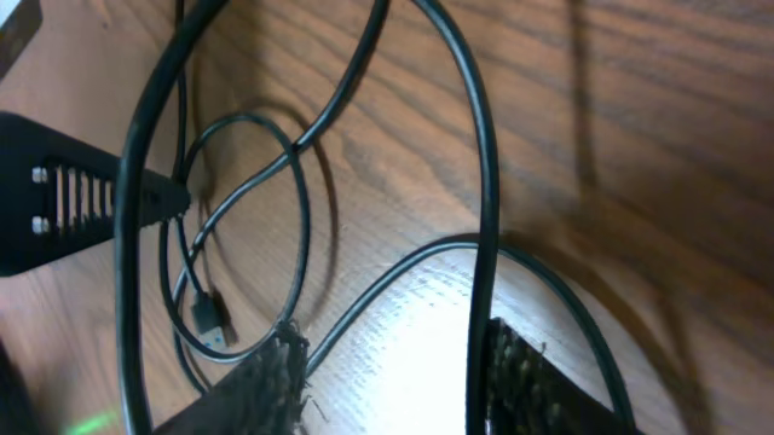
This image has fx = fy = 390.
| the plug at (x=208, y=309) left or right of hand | left |
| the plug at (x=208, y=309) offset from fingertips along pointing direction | 4.0 in |
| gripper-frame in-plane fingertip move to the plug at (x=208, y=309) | 3.8 in left; 2.6 in down |
